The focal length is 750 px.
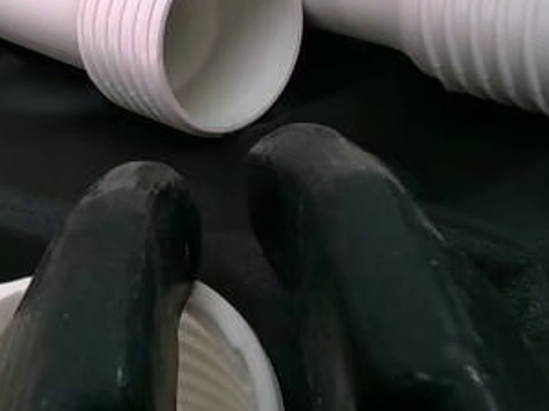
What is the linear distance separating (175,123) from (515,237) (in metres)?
0.080

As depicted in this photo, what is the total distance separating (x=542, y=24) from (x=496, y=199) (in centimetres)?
3.8

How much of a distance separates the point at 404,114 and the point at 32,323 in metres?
0.148

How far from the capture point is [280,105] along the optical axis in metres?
0.207

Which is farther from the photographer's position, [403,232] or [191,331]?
[191,331]

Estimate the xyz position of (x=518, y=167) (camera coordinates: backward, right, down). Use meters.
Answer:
(-0.174, 0.053, -0.009)

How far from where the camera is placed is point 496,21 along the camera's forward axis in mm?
157

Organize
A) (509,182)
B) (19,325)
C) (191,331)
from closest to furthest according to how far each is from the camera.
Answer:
1. (19,325)
2. (191,331)
3. (509,182)

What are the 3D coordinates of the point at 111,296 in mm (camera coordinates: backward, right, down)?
(-64, -14, 8)

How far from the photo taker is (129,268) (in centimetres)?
6.7

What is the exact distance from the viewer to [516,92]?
167 millimetres

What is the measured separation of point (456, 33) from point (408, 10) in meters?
0.013

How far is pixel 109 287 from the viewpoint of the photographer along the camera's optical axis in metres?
0.064

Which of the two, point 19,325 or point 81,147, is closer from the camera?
point 19,325

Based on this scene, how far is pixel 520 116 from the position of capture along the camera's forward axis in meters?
0.186

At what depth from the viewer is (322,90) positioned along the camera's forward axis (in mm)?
211

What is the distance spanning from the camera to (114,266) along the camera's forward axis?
0.066m

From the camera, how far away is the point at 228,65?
0.667ft

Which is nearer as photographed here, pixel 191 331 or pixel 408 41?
pixel 191 331

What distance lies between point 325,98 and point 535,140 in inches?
2.17

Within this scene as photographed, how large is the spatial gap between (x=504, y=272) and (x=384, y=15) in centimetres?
6.9

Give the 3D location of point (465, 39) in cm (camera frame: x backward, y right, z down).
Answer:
(-16.4, 4.0, -3.6)

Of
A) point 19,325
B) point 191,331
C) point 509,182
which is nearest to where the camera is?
point 19,325
